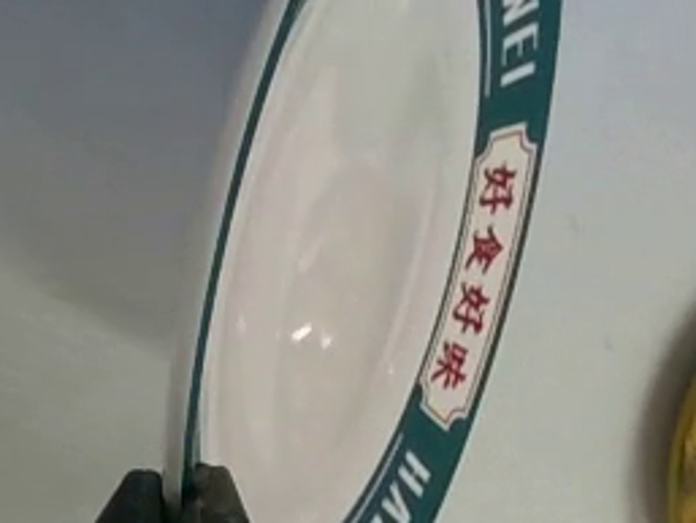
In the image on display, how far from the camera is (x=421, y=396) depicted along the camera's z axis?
8.79 inches

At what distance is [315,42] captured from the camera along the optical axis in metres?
0.164

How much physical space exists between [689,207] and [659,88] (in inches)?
1.86

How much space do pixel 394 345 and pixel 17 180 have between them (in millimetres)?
111

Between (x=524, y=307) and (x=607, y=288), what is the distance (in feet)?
0.130

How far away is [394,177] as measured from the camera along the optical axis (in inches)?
7.92

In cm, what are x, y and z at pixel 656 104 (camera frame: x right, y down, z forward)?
(10.6, -5.4, 39.2)

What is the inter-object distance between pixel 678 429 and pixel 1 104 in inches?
11.08

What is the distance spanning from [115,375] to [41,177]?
0.188ft

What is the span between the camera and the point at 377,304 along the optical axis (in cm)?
20.6

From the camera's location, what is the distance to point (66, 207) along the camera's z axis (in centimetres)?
27.3

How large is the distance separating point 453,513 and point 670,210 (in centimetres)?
13.6

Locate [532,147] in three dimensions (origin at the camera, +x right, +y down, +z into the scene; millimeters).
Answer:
(38, -24, 235)

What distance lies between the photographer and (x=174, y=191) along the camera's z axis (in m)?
0.290

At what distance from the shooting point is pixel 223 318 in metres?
0.151

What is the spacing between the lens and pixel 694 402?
418mm

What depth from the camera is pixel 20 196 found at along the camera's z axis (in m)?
0.265

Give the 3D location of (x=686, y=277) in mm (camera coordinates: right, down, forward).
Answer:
(124, 7, 414)
